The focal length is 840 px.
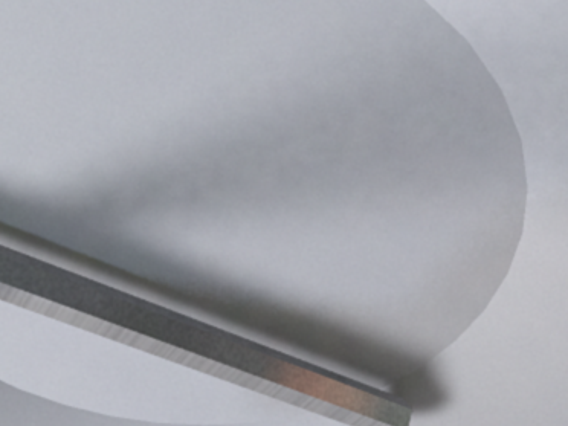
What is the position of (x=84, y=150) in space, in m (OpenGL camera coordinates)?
(-0.023, 0.007, -0.096)

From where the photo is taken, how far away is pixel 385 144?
0.311 ft

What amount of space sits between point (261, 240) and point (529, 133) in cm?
3.5

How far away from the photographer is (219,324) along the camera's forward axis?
0.118m

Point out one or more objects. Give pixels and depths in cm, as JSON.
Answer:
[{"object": "plate", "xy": [249, 161], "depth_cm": 9.7}]

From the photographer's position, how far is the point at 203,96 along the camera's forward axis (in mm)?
91

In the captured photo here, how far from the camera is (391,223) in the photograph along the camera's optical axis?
0.104 m

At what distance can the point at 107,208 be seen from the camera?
102 millimetres

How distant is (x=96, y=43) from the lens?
86 millimetres

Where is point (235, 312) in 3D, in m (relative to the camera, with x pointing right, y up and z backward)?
(-0.007, -0.014, -0.116)

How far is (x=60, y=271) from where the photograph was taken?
106mm

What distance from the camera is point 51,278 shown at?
10.3 centimetres
